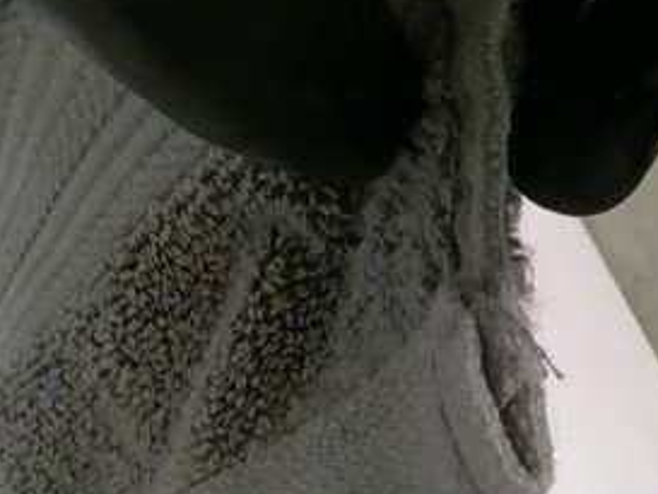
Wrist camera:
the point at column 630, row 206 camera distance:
72.3 centimetres
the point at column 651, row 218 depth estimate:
71.4 centimetres
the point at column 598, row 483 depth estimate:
57.6 centimetres
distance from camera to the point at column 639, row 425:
65.1 centimetres
